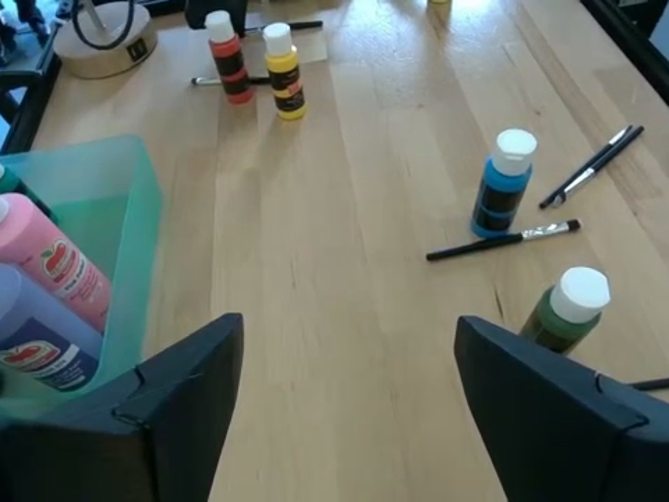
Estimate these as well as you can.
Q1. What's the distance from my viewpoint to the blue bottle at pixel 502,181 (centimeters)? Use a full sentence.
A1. From the viewpoint of this photo, the blue bottle at pixel 502,181 is 34.9 centimeters away.

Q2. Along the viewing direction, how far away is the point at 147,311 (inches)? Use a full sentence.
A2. The point at 147,311 is at a depth of 15.5 inches.

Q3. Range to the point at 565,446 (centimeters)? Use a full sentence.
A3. The distance between the lens and the point at 565,446 is 7.0 centimeters.

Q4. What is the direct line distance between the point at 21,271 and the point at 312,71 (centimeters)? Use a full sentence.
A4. The 3D distance between the point at 21,271 and the point at 312,71 comes to 41.5 centimeters.

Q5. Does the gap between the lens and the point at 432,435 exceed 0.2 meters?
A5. yes

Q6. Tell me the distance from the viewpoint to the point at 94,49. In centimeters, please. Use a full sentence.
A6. The point at 94,49 lies at roughly 58.4 centimeters from the camera.

